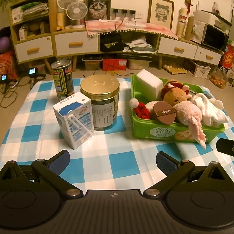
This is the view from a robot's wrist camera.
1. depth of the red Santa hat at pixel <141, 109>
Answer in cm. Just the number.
26.0
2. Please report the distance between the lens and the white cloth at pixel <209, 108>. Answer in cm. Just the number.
24.7
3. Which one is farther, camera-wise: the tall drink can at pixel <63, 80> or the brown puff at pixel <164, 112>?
tall drink can
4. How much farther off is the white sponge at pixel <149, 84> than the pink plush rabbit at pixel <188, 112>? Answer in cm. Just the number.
8.8
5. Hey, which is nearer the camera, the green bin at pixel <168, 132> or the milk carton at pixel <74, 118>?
milk carton
